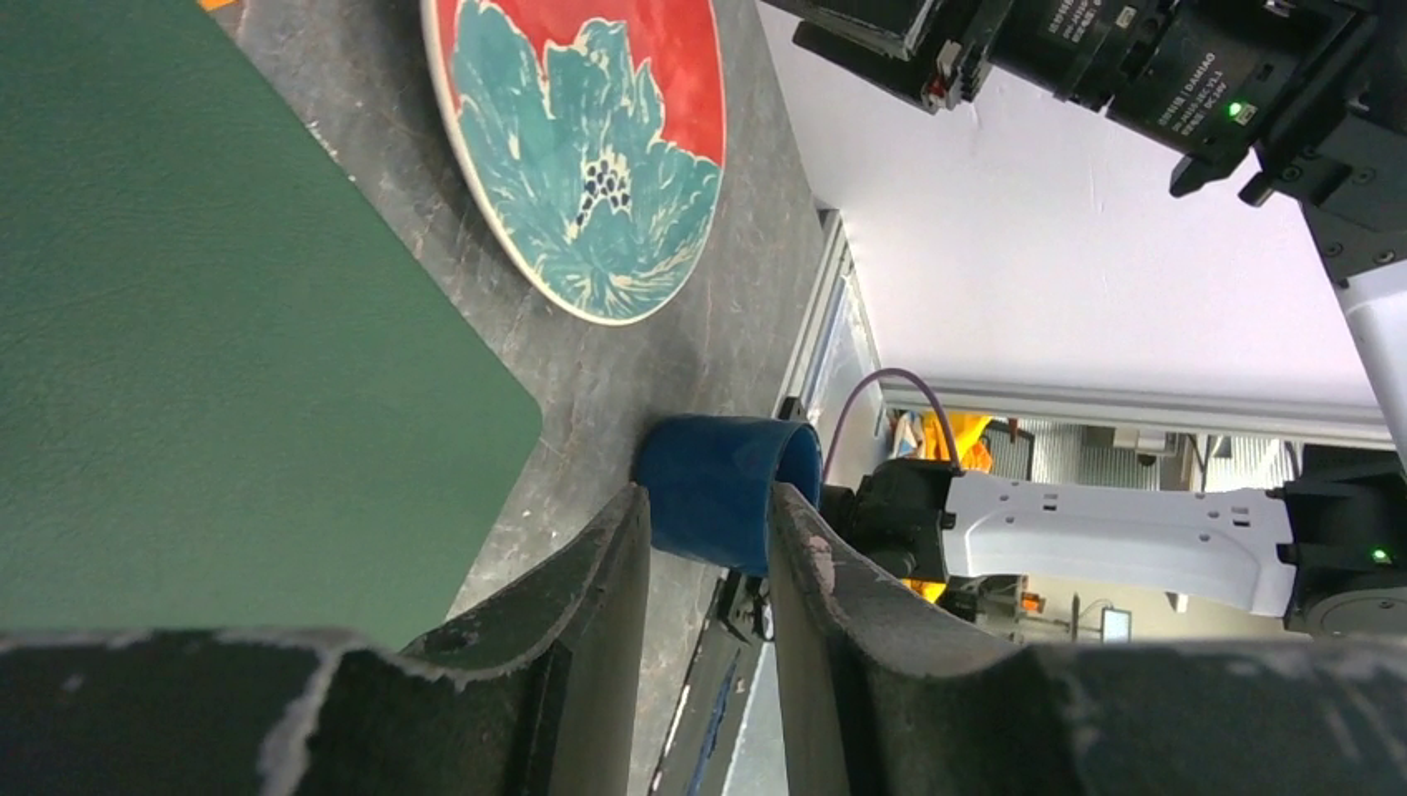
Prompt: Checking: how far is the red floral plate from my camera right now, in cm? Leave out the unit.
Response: 32.7

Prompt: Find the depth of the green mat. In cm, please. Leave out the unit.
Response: 20.4

